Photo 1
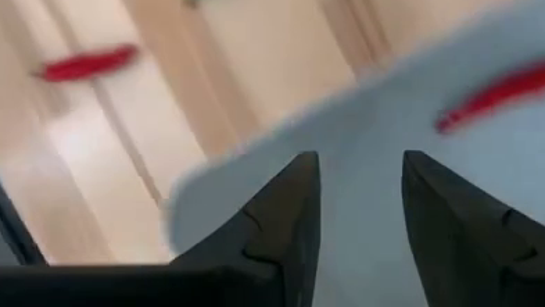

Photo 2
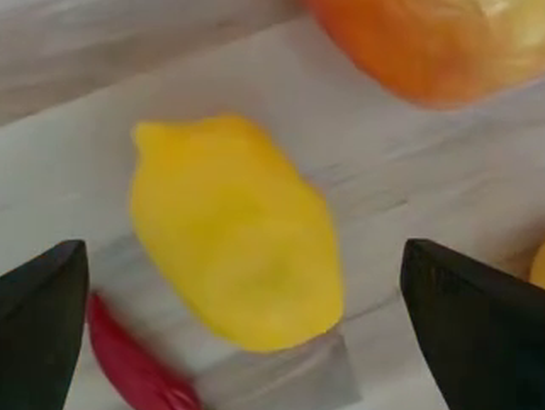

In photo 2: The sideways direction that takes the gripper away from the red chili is right.
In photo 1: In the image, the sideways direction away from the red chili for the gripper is right.
